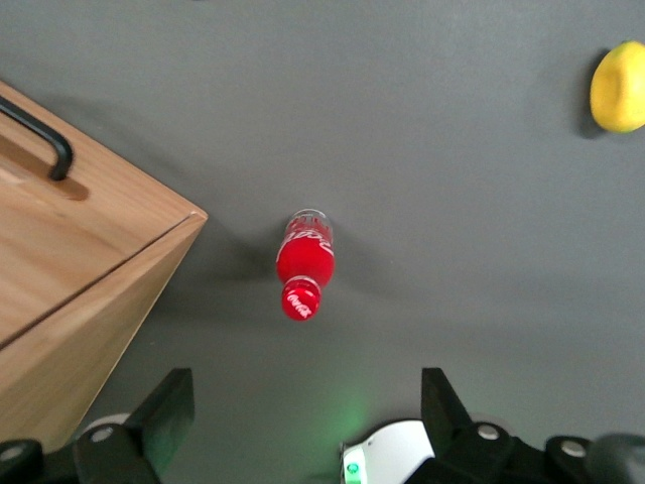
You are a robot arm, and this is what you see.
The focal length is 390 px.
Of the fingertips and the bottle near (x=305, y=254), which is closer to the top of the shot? the bottle near (x=305, y=254)
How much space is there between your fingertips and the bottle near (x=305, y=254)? 0.183 metres
